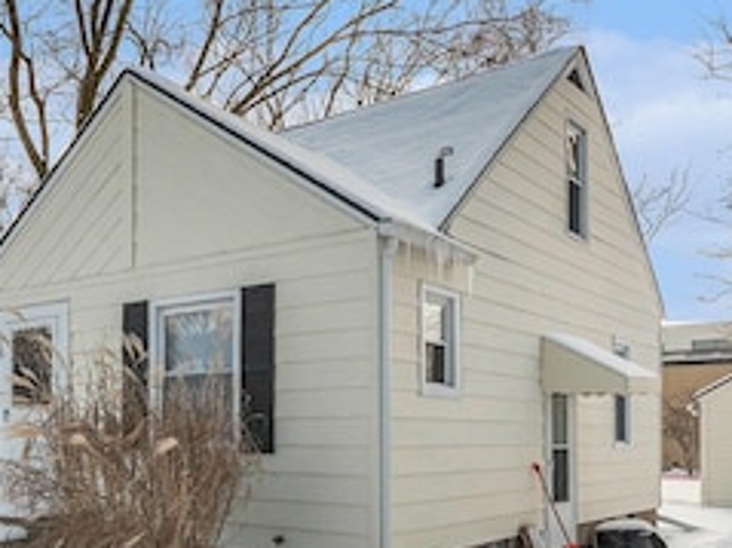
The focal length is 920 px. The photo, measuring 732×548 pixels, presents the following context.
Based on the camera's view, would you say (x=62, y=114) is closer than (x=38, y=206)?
No

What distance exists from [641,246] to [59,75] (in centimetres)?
1037

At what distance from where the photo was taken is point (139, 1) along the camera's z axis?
17.3 m

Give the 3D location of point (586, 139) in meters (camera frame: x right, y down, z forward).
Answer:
(2.43, -1.50, 12.23)

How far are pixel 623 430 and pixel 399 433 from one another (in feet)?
21.2

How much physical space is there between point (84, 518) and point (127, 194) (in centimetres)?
395

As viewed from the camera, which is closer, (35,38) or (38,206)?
(38,206)

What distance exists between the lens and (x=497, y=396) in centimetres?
945

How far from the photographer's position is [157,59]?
18176 millimetres

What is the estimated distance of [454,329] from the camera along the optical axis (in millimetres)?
8779

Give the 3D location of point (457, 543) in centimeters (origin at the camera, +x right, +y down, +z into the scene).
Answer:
(79, 242, 848)

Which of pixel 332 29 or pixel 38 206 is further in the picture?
pixel 332 29

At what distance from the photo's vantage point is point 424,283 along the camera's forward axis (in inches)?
323

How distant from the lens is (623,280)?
13259mm

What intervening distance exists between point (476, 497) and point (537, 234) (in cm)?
304

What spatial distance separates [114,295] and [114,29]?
9375mm

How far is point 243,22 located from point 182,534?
13.9m

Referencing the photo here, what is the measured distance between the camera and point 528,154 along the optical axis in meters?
10.4

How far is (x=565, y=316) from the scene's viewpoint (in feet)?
36.7

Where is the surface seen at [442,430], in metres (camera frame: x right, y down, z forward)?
(0.62, 1.37, 8.33)

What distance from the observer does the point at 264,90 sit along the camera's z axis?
18616 millimetres
